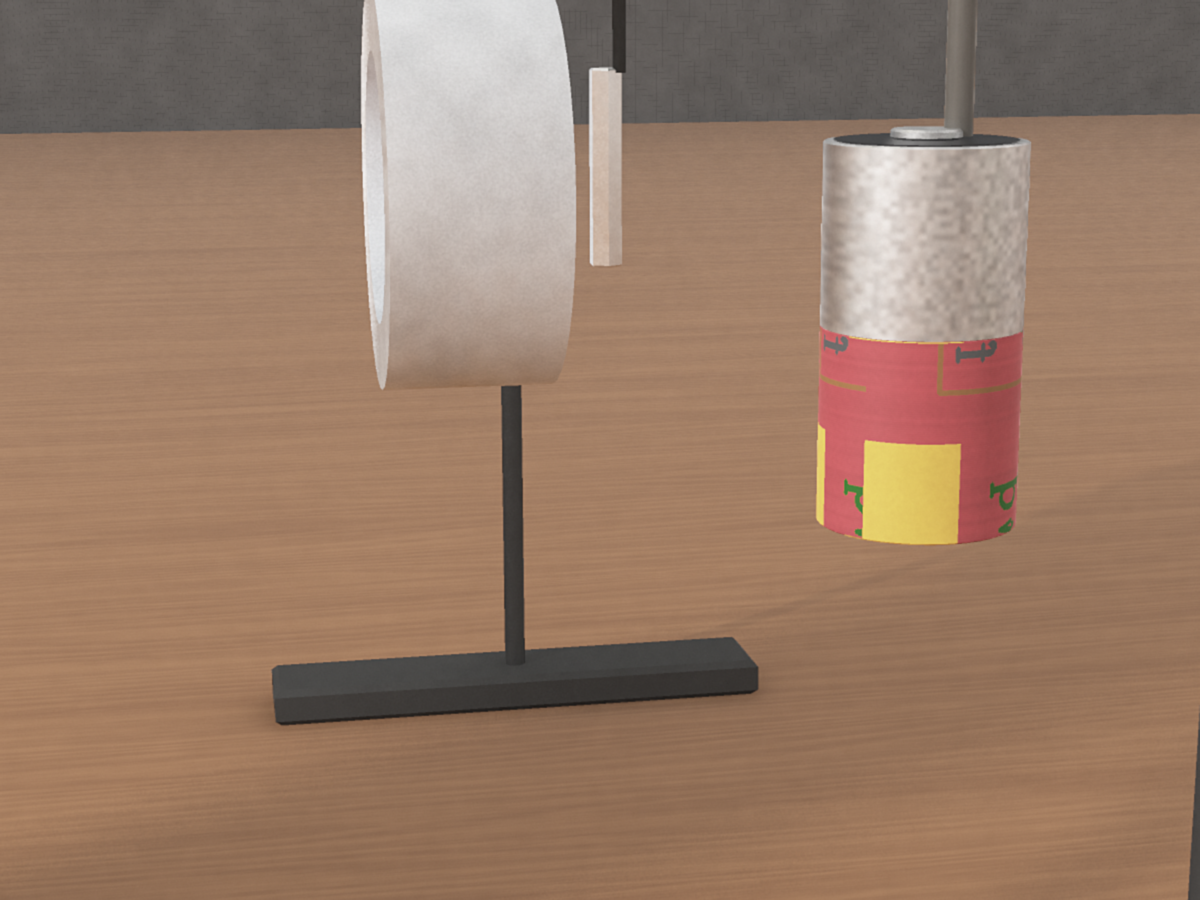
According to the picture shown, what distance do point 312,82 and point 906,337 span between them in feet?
11.376

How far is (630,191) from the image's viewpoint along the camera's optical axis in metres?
2.458

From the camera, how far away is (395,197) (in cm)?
52.2

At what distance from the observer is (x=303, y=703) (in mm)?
662

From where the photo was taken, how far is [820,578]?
829 mm

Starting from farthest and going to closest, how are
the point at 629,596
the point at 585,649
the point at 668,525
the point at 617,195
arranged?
the point at 668,525 > the point at 629,596 > the point at 585,649 > the point at 617,195

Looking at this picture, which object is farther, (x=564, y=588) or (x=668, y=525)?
(x=668, y=525)

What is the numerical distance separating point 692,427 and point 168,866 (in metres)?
0.599

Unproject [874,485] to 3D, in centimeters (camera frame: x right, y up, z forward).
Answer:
(3.5, -0.4, 25.9)

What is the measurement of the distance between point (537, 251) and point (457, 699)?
0.195 meters

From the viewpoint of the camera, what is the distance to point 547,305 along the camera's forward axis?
54.1cm

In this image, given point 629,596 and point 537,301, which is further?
point 629,596

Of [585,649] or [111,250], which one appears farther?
[111,250]

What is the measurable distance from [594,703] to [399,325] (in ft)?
0.629

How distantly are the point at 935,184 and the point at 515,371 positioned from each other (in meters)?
0.321

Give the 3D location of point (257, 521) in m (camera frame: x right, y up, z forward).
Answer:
(-0.153, -0.032, 0.923)

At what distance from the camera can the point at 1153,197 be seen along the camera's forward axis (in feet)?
7.744

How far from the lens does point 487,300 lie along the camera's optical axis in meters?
0.537

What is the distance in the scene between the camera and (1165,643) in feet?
2.443

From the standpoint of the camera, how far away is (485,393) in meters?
1.217

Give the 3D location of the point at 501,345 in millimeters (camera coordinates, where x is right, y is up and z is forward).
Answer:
(-26, 28, 550)

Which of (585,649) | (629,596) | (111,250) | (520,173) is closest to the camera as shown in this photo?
(520,173)

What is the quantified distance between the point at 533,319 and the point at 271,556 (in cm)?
35.2
